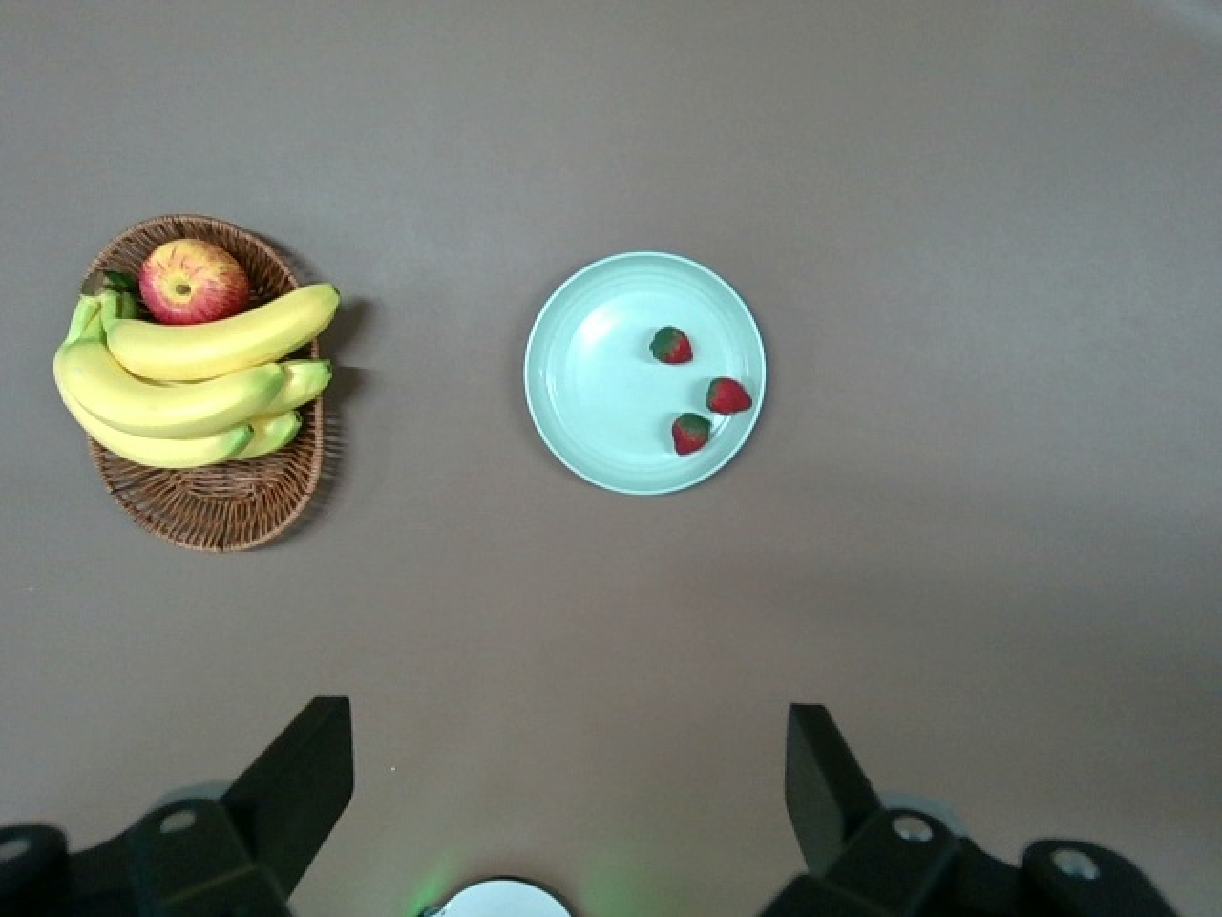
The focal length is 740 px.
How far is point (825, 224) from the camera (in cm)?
61.2
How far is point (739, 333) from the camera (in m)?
0.612
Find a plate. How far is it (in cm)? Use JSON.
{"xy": [596, 383], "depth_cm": 62.9}
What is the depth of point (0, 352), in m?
0.644
